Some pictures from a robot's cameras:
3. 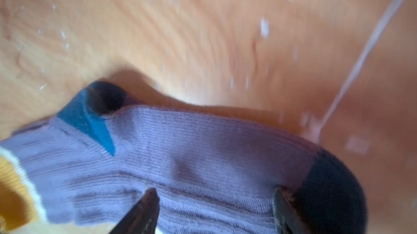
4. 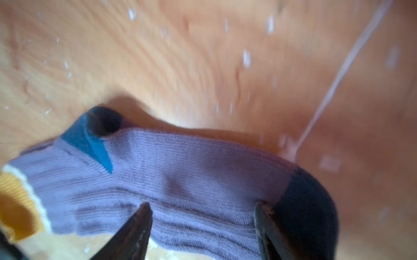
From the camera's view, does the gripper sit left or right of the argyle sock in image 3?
Right
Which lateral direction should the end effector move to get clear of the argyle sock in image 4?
Right
